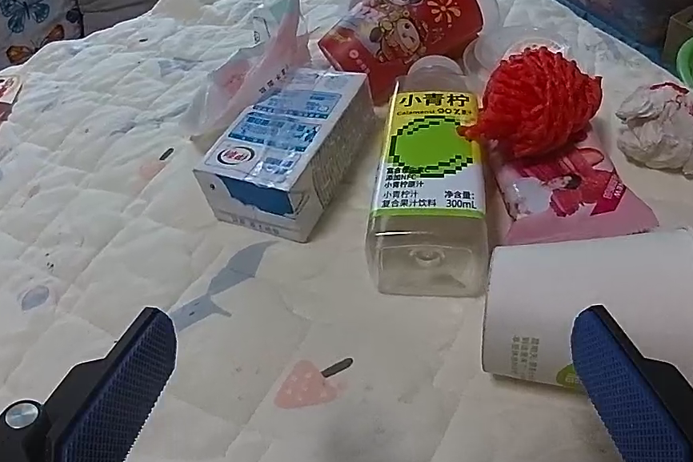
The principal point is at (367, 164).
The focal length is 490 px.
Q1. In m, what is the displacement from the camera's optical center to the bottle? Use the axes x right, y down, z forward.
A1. (0.025, 0.026, 0.213)

